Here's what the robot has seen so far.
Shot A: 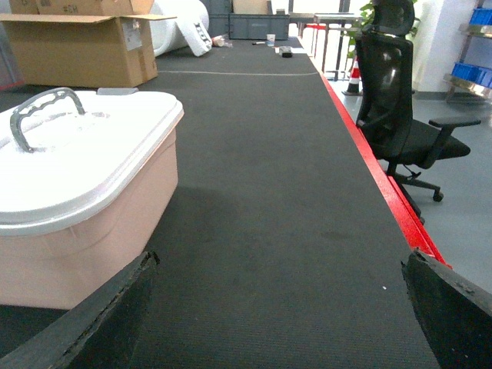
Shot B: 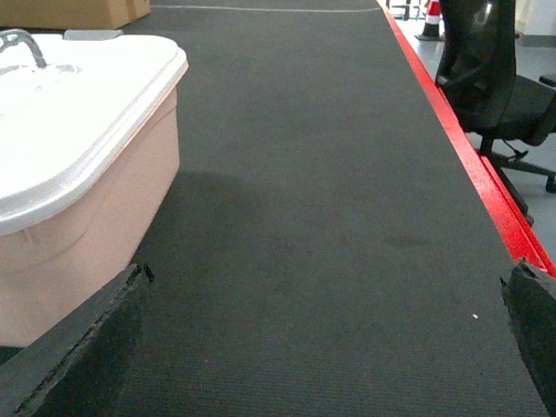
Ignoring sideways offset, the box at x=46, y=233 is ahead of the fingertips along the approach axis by 13.3 centimetres.
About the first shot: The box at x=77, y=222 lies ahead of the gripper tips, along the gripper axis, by 11.9 centimetres.
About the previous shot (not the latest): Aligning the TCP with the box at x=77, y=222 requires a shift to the left.
